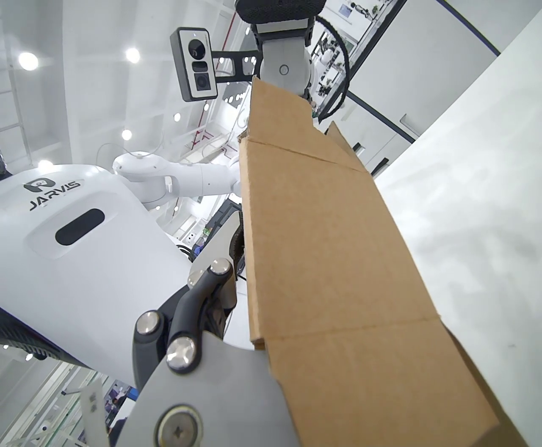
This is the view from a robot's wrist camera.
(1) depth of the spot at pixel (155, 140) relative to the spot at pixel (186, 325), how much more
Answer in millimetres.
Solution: 5440
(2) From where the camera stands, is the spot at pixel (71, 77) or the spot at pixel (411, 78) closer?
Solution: spot at pixel (411, 78)
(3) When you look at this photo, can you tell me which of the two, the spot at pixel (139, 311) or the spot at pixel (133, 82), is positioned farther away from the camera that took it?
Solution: spot at pixel (133, 82)
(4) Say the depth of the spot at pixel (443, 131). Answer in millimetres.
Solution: 423
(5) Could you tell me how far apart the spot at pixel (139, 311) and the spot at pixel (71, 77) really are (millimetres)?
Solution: 4805
